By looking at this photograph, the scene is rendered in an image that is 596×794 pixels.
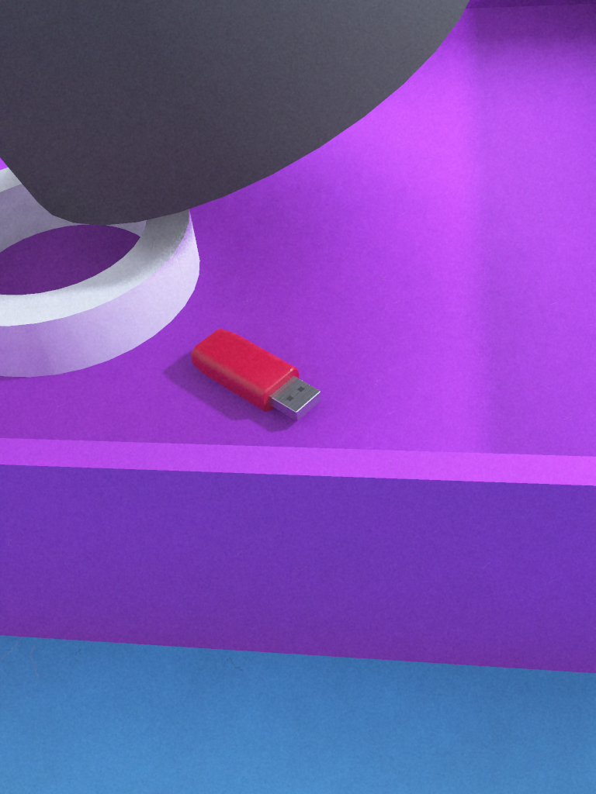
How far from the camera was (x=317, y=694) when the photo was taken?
230 mm

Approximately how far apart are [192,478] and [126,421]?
0.381ft

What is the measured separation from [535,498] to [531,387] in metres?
0.120

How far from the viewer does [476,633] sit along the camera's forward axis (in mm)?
220

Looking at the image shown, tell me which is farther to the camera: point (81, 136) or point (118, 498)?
point (81, 136)

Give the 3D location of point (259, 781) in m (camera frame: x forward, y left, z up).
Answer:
(0.215, 0.009, -0.092)

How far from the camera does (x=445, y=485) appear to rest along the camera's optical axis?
18.0 cm

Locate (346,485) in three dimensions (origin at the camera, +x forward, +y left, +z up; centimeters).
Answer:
(18.4, -1.0, -1.8)

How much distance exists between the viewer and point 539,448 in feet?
0.904

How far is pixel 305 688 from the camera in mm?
231

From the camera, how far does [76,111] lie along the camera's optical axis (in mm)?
269

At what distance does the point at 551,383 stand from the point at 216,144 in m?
0.131

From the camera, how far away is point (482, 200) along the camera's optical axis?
0.369 m

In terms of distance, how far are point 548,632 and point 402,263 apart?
0.169 meters

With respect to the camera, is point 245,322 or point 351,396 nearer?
point 351,396

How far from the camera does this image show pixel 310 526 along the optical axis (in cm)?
19.6

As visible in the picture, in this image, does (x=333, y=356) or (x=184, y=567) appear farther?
(x=333, y=356)
